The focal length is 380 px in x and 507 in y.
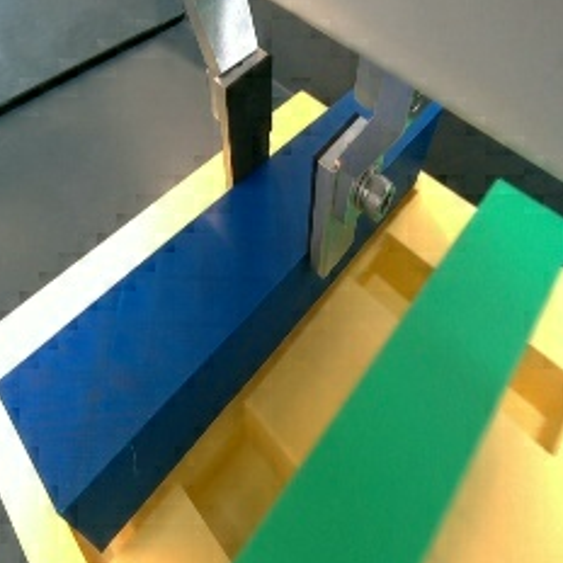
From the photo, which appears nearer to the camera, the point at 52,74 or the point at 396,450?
the point at 396,450

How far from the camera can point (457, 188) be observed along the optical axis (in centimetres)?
28.6

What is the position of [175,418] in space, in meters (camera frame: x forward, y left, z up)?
(0.113, 0.032, -0.031)

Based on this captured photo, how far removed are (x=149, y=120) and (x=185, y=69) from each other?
72 millimetres

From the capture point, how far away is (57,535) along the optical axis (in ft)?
0.400

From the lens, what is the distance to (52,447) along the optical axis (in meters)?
0.095

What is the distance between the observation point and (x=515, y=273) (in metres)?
0.153

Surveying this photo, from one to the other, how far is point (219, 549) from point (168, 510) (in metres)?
0.021

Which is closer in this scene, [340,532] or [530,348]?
[340,532]

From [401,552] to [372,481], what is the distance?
1.5 centimetres

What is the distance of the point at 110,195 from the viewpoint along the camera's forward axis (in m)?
0.282

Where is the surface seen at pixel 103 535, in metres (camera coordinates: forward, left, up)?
(0.110, 0.054, -0.057)

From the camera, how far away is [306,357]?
6.35 inches

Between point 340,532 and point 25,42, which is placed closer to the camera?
point 340,532

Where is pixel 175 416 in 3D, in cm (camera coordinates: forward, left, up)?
(11.2, 3.2, -3.0)

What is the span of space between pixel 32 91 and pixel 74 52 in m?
0.049

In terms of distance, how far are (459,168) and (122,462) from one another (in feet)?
0.882

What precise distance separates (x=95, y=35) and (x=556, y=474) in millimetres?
436

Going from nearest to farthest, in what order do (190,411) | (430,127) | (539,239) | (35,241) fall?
(190,411) → (539,239) → (430,127) → (35,241)

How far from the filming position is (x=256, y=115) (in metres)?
0.142

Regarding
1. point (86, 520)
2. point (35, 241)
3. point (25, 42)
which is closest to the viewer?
point (86, 520)

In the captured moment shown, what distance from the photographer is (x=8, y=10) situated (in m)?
0.329

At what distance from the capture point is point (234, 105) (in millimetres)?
132
